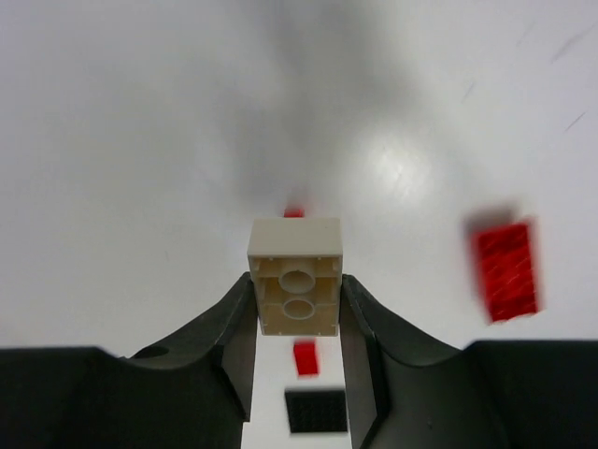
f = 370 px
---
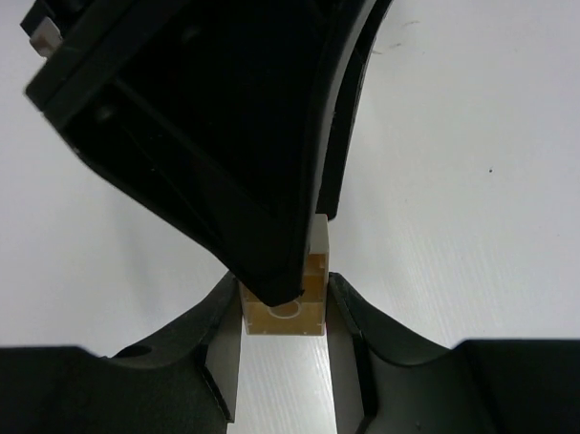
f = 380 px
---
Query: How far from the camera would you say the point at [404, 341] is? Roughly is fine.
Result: The point at [404, 341] sits about 8 centimetres away.
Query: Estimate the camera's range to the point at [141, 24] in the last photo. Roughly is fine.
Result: Somewhere near 7 centimetres.
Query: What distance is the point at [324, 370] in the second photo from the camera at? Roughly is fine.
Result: Roughly 30 centimetres from the viewpoint.
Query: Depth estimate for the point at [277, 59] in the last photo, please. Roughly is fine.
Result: About 8 centimetres from the camera.
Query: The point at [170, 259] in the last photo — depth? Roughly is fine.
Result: It's roughly 31 centimetres from the lens.
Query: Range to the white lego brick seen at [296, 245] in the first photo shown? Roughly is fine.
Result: The white lego brick seen at [296, 245] in the first photo shown sits about 12 centimetres away.
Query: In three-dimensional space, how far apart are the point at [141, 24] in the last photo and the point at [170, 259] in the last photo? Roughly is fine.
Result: My estimate is 26 centimetres.
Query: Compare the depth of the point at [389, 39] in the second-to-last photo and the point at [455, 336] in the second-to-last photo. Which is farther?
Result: The point at [455, 336] in the second-to-last photo is more distant.
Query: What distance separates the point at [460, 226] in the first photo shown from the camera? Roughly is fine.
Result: Maybe 21 centimetres.
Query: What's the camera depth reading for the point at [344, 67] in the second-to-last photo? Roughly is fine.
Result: The camera is 18 centimetres from the point at [344, 67] in the second-to-last photo.
